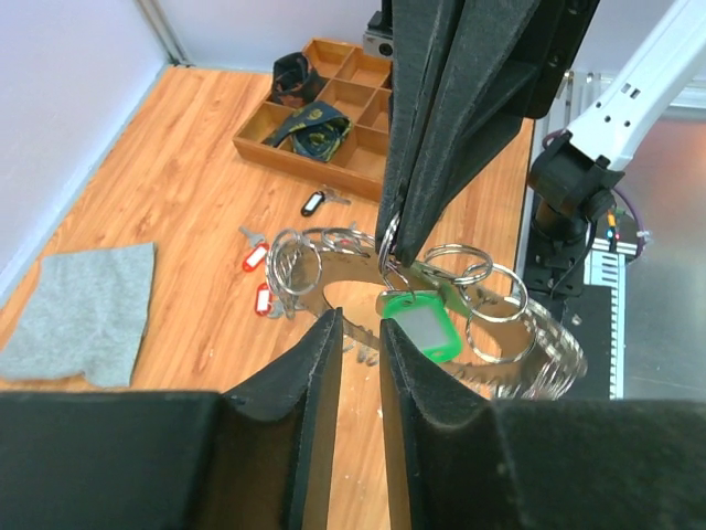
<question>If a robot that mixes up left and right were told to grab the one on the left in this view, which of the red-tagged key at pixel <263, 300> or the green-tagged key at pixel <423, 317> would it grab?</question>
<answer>The green-tagged key</answer>
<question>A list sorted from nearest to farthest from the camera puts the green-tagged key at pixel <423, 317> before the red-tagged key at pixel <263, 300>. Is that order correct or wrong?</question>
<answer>Correct</answer>
